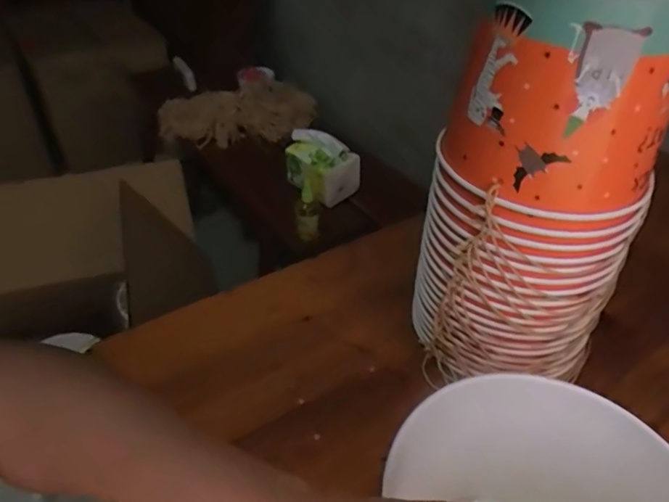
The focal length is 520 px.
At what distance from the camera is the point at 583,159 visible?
0.34 meters

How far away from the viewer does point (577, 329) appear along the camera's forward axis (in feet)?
1.44

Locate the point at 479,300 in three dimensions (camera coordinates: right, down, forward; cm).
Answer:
(11.7, 4.0, 42.5)

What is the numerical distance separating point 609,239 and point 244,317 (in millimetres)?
334

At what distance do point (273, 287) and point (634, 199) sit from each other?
1.134ft

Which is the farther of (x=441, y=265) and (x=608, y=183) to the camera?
(x=441, y=265)

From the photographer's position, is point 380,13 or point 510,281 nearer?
point 510,281

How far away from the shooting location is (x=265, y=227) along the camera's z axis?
1525 mm

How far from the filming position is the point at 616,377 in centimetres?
48.6

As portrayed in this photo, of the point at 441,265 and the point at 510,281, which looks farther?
the point at 441,265

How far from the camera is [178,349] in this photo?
1.663 ft

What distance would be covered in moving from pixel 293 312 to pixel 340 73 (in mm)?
1048

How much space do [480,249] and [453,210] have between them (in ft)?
0.12

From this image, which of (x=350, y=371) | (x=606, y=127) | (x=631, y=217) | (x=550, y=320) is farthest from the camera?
(x=350, y=371)

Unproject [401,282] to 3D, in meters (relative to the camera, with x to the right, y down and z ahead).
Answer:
(0.072, 0.034, 0.563)

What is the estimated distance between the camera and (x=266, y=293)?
555 millimetres

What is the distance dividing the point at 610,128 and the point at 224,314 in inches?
14.92

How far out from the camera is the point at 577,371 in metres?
0.49

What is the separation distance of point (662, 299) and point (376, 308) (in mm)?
297

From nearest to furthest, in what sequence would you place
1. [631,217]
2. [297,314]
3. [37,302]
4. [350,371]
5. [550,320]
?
1. [631,217]
2. [550,320]
3. [350,371]
4. [297,314]
5. [37,302]

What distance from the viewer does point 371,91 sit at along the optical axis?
1502 millimetres

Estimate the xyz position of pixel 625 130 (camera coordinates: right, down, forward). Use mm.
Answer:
(183, -76, 330)

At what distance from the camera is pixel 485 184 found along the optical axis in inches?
14.66
